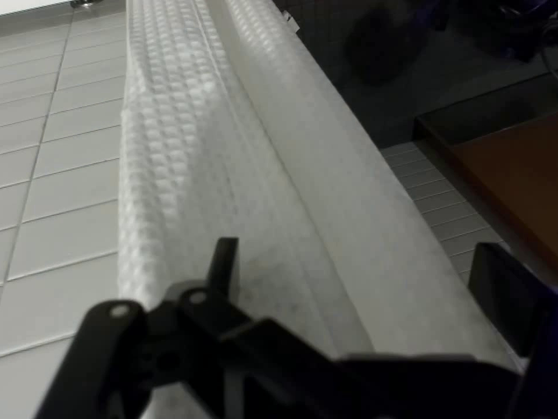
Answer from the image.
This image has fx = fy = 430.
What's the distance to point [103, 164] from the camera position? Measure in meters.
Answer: Around 0.496 meters.
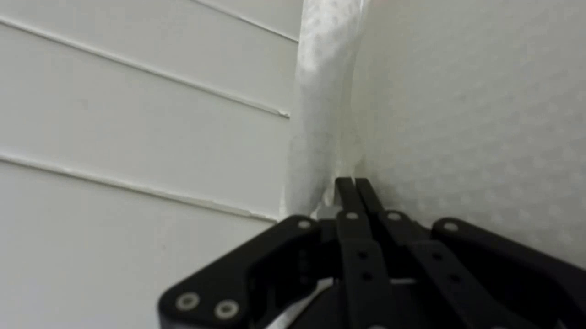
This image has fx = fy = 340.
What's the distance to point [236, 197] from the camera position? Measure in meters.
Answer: Around 0.196 meters.
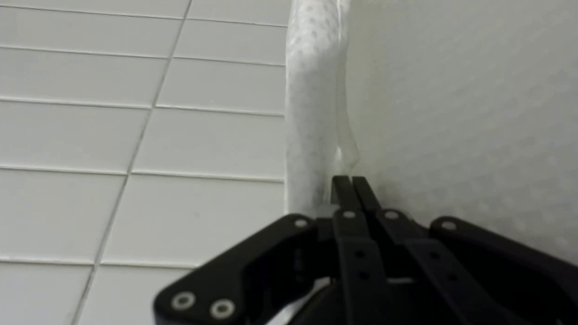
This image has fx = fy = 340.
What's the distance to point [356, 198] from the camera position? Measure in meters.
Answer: Around 0.141 meters.
